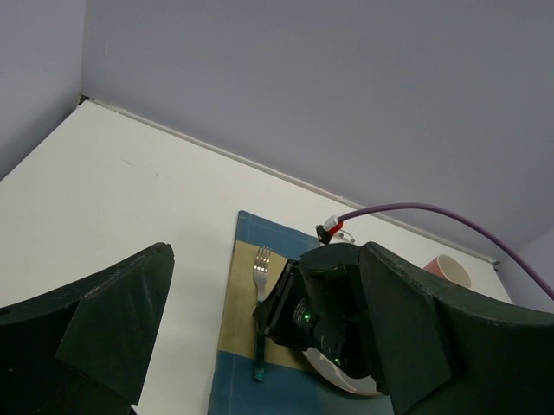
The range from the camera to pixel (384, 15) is 0.57 meters.
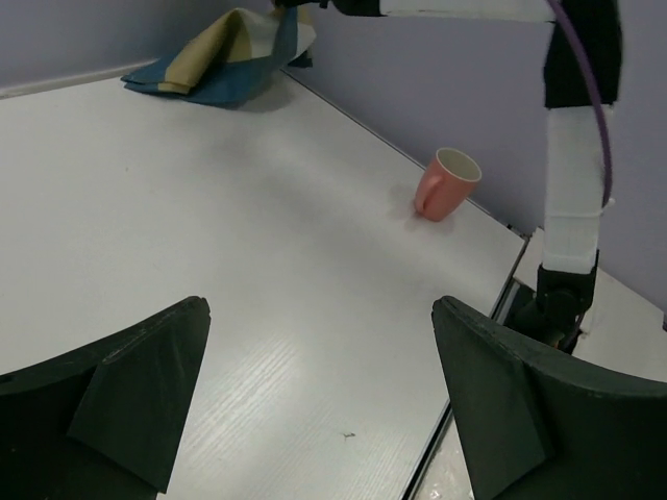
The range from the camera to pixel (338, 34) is 0.84 meters.
